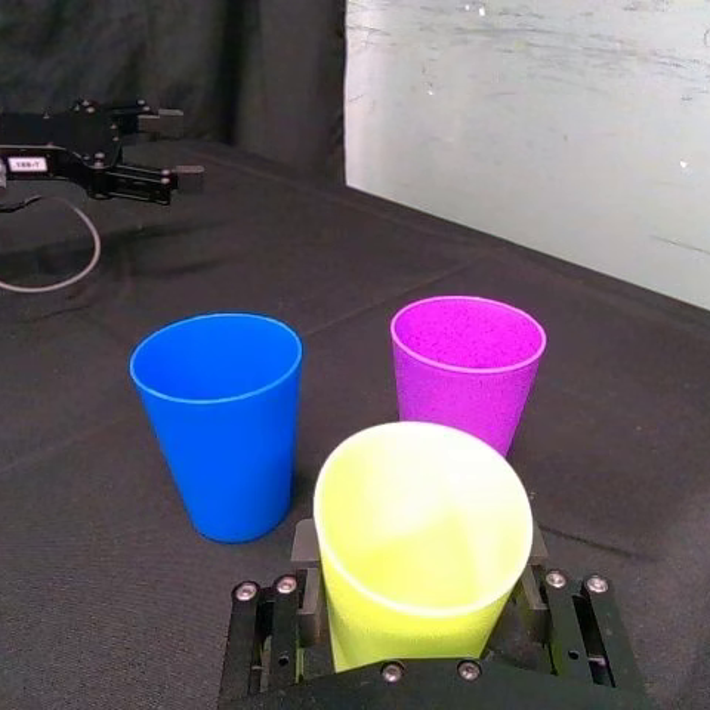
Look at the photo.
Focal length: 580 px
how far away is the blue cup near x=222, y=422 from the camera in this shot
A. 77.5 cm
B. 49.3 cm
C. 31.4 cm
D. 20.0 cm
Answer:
D.
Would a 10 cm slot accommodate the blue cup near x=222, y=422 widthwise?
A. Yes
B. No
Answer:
A.
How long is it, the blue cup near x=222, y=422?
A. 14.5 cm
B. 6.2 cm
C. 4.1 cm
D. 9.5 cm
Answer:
D.
